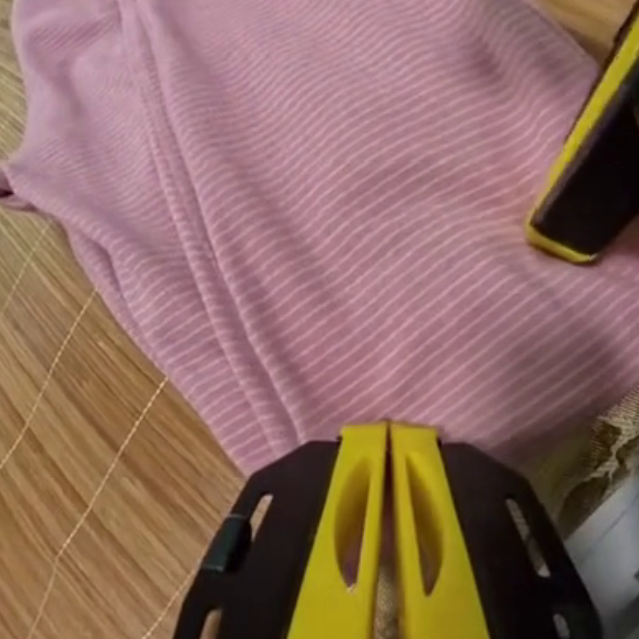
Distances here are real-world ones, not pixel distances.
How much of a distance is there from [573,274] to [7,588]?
0.476 meters

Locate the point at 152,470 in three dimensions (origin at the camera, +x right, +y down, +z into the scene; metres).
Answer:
(-0.107, 0.089, 0.274)

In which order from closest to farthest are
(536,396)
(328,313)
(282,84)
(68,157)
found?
(536,396) → (328,313) → (282,84) → (68,157)

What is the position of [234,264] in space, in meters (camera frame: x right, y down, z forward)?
(-0.043, -0.029, 0.242)

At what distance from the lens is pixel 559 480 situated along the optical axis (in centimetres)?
21.8

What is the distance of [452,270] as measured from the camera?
0.209 m

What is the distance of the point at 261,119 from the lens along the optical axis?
261 mm

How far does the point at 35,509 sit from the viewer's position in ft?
1.001

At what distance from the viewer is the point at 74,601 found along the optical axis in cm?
28.0

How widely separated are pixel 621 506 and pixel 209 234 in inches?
38.35

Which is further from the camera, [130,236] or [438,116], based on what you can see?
[130,236]

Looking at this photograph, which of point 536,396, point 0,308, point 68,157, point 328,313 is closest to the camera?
point 536,396

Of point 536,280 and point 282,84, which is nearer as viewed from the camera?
point 536,280

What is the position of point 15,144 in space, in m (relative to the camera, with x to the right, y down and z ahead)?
(-0.293, -0.184, 0.397)

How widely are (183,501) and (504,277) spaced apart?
21.9 cm

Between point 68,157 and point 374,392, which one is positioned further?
point 68,157

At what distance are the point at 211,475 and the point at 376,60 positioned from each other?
255 mm

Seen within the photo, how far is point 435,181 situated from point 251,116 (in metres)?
0.115

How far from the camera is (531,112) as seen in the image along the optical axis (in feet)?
0.709

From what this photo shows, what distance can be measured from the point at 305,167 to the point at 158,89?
135mm

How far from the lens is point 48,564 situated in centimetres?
29.3

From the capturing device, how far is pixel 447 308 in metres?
0.206

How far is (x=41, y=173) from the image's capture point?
0.984 feet
